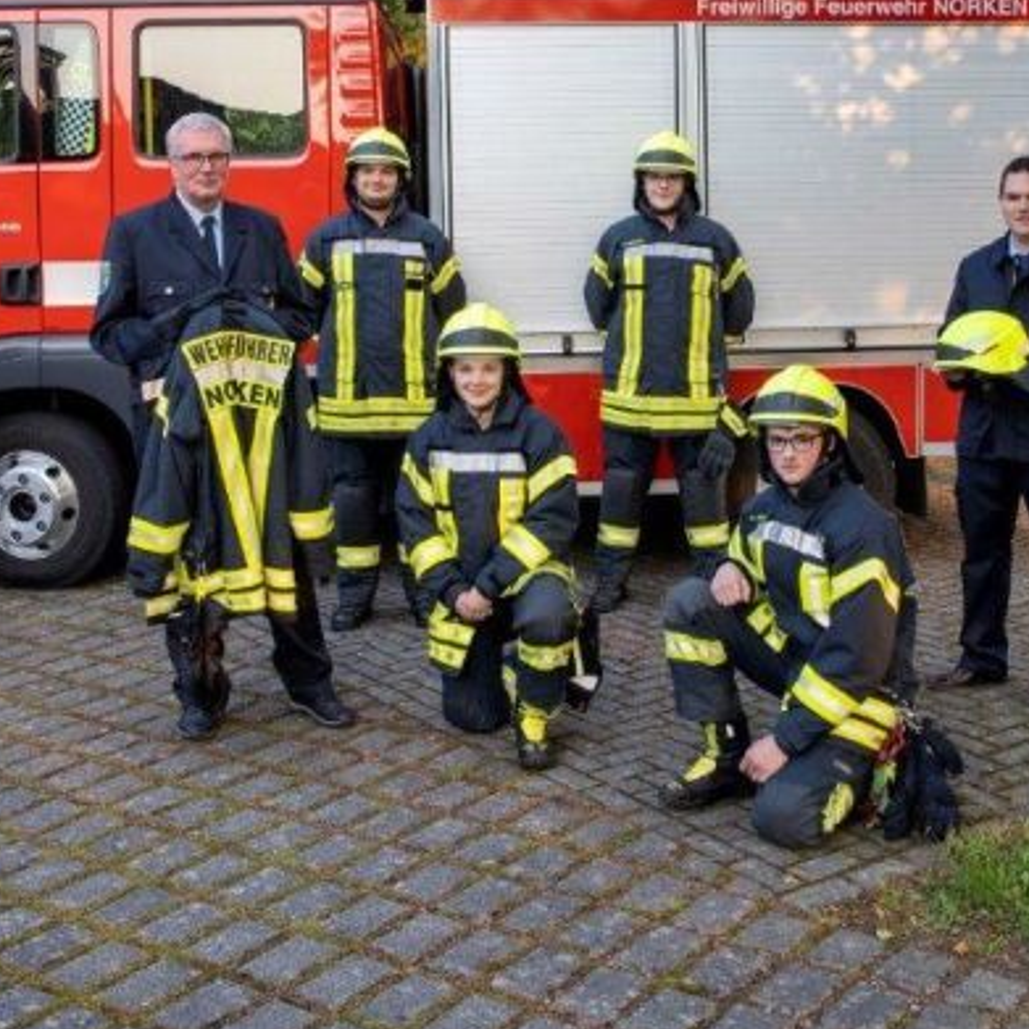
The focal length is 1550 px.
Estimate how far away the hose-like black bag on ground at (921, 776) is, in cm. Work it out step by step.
Edge pixels: (923, 713), (915, 840)
Physical span: about 32.4 cm
Apparent span = sqrt((923 - 915)^2 + (840 - 713)^2) = 127 px
Distance = focal length * physical span / apparent span = 1550 * 32.4 / 127 = 395.4 cm
